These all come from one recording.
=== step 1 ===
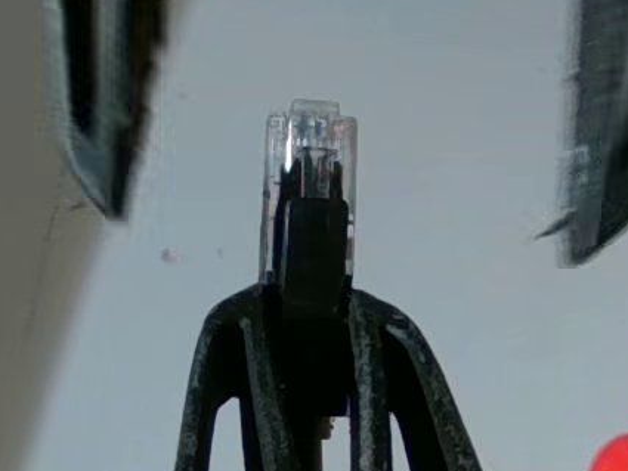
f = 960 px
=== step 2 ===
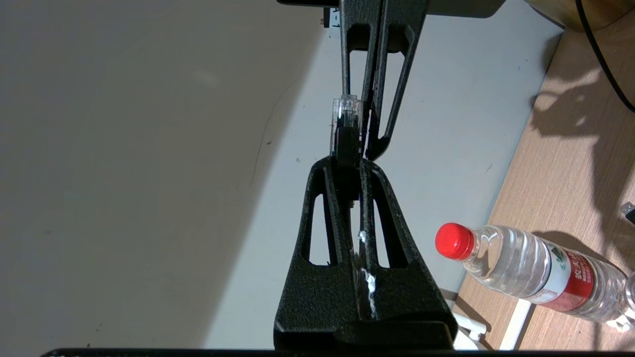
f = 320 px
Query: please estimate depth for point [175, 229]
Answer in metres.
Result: about 0.449 meters
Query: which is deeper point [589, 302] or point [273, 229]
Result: point [273, 229]
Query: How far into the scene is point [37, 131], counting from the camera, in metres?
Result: about 0.400 meters
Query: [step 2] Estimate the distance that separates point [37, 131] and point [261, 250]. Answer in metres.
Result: about 0.326 meters
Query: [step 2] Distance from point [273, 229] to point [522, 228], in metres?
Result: about 0.364 meters
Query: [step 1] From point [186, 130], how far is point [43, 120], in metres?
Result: about 0.067 meters
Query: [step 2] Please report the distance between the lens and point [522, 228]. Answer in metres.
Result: about 0.465 meters
